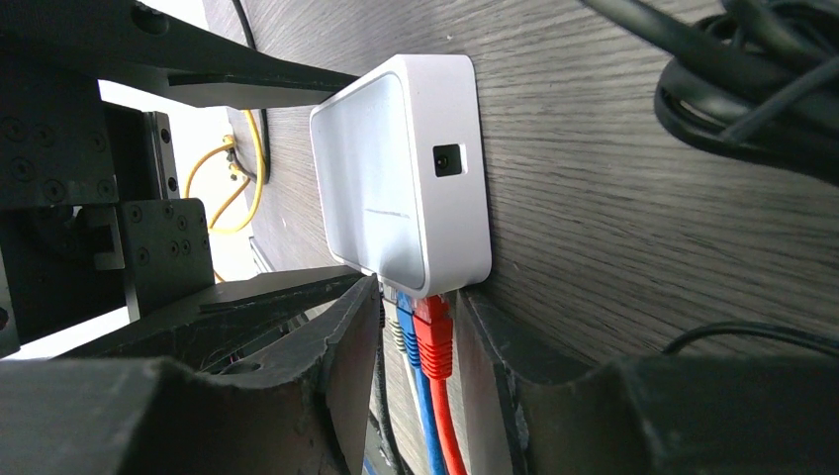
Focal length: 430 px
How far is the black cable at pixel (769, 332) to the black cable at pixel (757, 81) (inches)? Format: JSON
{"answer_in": 1.7}
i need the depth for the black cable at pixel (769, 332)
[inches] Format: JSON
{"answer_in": 2.8}
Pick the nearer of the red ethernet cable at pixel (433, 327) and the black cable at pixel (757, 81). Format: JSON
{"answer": "black cable"}
